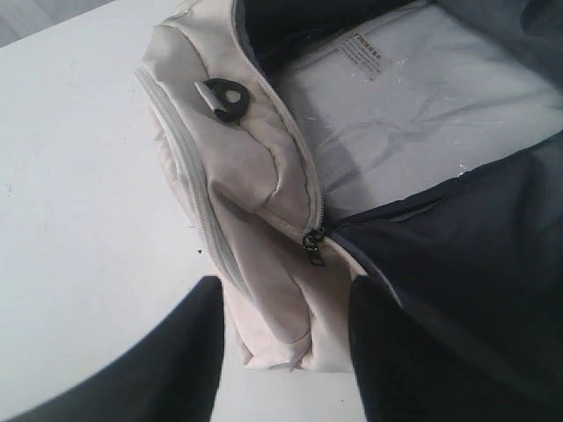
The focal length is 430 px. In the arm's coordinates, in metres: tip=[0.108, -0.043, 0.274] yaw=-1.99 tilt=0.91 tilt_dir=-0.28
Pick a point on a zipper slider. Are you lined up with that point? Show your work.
Zipper slider: pixel (313, 237)
Spot straight below the gripper: (339, 405)
Gap right in the image ~ -0.003 m
Gap up in the image ~ 0.084 m
Image right, in the arm's axes = (cos(yaw), sin(yaw)) = (cos(-1.99), sin(-1.99)) = (-0.407, -0.913)
Image up, in the arm's axes = (-sin(yaw), cos(yaw)) = (0.913, -0.407)
Move = gap right * image right + gap up * image up = -0.003 * (-0.407, -0.913) + 0.084 * (0.913, -0.407) = (0.078, -0.031) m
Target = tip + move = (0.108, -0.043) + (0.078, -0.031) = (0.186, -0.074) m
Length of the move = sqrt(0.078**2 + (-0.031)**2) = 0.084 m
Lined up (within 0.02 m)? 0.084 >= 0.02, so no
